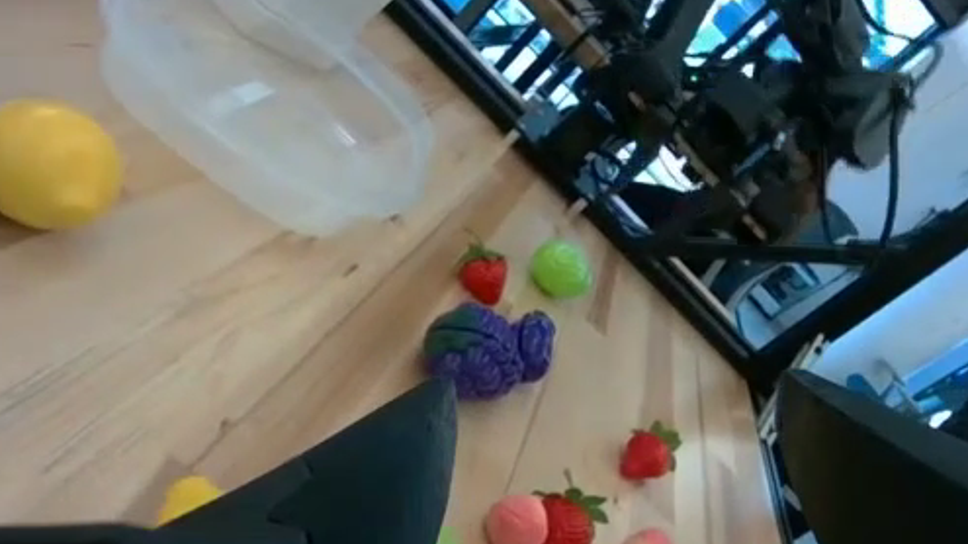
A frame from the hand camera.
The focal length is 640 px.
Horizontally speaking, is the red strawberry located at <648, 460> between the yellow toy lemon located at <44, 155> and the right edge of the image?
Yes
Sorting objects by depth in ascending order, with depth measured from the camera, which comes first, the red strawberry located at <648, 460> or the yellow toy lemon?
The yellow toy lemon
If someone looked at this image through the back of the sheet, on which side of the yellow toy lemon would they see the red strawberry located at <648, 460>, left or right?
Left
